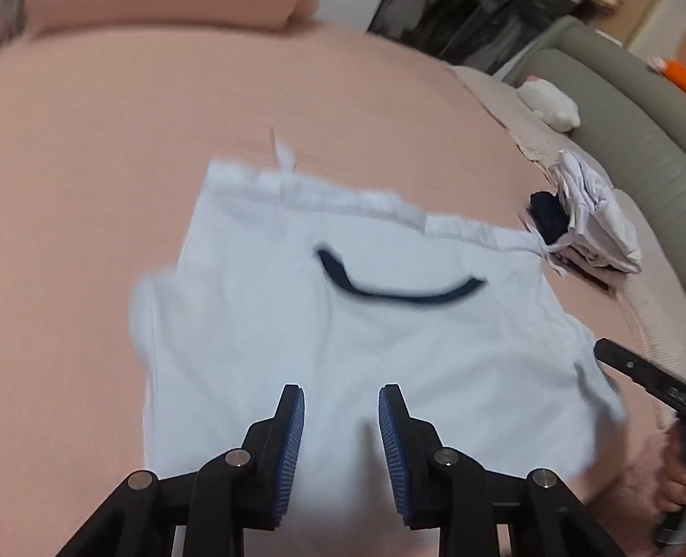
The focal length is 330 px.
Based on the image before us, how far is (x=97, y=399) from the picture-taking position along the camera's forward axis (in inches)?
5.42

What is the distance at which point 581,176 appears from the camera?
1.218 feet

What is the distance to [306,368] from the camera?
192 mm

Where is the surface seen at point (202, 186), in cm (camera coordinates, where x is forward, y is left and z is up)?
(25.8, 11.8, 8.1)

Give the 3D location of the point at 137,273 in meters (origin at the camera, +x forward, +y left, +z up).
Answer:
(0.192, 0.137, 0.006)

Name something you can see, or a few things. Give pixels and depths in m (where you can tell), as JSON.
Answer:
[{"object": "pink bed", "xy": [77, 195], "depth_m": 0.208}, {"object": "pale blue garment", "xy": [357, 329], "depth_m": 0.222}, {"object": "grey padded rail", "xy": [668, 167]}]

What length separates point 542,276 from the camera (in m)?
0.353

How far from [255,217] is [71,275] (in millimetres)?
149

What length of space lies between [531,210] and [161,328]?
53.6 cm

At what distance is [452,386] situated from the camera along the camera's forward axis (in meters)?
0.210

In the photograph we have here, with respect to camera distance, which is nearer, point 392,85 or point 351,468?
point 351,468

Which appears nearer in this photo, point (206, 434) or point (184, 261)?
point (206, 434)

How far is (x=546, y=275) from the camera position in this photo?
37.7 cm

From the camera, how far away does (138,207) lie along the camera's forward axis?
22.3 cm

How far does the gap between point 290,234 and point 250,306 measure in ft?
0.242

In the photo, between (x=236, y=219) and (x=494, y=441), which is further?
(x=236, y=219)

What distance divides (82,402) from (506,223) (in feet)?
1.582

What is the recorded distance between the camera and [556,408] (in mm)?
241
